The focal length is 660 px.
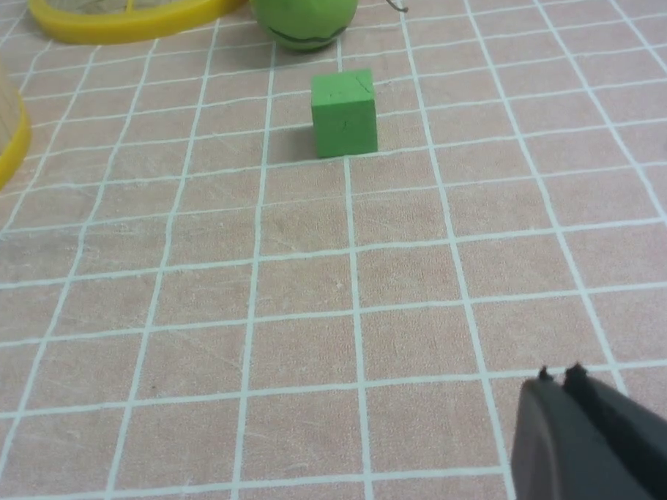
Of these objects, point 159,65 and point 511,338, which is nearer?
point 511,338

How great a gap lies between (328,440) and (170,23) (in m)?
0.430

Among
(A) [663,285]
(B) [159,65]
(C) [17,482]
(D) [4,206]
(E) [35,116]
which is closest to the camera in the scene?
(C) [17,482]

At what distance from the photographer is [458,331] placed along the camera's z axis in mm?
292

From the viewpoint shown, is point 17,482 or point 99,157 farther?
point 99,157

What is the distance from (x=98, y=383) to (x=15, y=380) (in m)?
0.043

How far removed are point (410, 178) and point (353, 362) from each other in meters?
0.132

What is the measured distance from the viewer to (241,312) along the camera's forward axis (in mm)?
316

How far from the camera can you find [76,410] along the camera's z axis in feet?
0.932

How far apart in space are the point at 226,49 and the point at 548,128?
269 mm

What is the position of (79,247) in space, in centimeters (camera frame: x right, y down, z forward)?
(-14.3, -0.2, 36.8)

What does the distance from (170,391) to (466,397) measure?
0.412 feet

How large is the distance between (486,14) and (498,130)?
6.35 inches

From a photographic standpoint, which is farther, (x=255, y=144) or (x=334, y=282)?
(x=255, y=144)

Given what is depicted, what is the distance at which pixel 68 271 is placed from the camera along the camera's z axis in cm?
35.4

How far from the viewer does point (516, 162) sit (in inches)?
14.83

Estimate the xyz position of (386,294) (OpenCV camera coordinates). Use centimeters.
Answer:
(2.5, 2.1, 31.3)

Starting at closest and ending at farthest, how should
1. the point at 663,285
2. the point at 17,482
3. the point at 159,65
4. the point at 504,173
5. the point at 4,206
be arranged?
the point at 17,482, the point at 663,285, the point at 504,173, the point at 4,206, the point at 159,65

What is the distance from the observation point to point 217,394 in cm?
28.1

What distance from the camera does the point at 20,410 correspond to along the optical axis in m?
0.288

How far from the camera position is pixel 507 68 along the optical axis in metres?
0.455

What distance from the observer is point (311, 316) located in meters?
0.308

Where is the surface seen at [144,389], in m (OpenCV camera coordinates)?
(-0.083, 0.062, 0.287)
